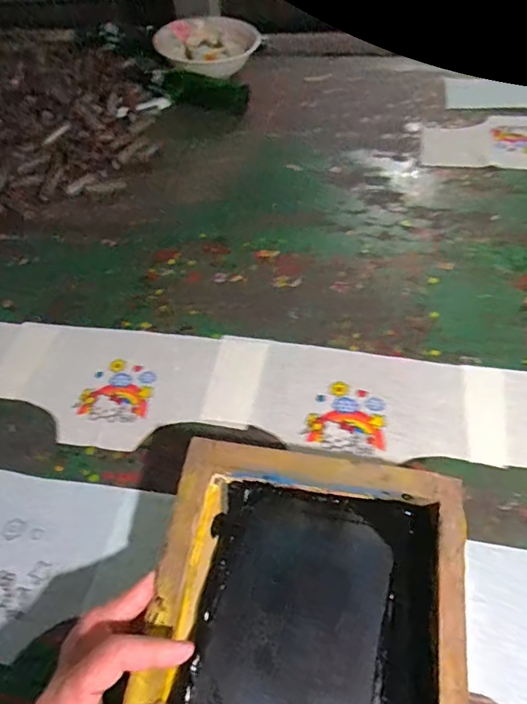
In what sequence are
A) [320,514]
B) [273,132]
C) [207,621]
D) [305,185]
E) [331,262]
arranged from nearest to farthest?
[207,621] → [320,514] → [331,262] → [305,185] → [273,132]

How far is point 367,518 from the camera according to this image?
0.44m

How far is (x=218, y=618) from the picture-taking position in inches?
15.86

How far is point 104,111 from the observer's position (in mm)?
876

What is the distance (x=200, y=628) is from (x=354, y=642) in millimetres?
119

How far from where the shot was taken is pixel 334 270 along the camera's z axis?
0.66 m

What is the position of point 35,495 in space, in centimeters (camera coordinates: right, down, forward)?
(-21.9, 13.8, 49.6)

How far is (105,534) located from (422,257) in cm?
48.7

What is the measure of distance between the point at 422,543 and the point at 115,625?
0.789 feet

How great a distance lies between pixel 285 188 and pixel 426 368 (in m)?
0.35

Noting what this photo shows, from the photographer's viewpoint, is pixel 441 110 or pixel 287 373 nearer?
pixel 287 373

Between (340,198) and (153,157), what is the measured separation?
1.052 ft

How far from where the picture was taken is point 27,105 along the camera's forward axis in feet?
2.71

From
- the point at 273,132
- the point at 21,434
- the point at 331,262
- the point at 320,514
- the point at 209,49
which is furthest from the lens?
the point at 209,49

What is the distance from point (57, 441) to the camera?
1.722 feet

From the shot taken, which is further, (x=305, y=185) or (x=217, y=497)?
(x=305, y=185)

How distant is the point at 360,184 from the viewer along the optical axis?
2.480 feet

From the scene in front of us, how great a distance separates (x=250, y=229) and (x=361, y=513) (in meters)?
0.42

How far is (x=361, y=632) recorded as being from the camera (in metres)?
0.40

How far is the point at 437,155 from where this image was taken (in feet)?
2.59

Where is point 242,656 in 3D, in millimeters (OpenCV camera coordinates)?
(-16, 232, 394)

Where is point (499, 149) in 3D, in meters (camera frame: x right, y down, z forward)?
(0.359, -0.307, 0.784)

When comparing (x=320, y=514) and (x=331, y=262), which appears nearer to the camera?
(x=320, y=514)
